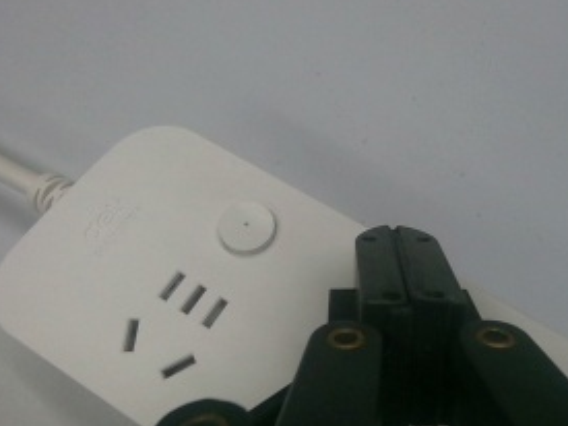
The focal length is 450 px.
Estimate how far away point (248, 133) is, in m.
0.16
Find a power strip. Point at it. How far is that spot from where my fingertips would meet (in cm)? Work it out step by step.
Where the fingertips would meet: at (377, 263), depth: about 11.2 cm
Power strip: at (164, 282), depth: about 10.7 cm
Forward = object depth - fingertip depth = 10.7 - 11.2 = -0.5 cm
Right of the fingertips: about -5.1 cm
Down from the fingertips: about 0.4 cm
Distance = sqrt(forward^2 + right^2 + down^2) = sqrt((-0.5)^2 + (-5.1)^2 + 0.4^2) = 5.1 cm
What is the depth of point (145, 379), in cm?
9.8
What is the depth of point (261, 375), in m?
0.10
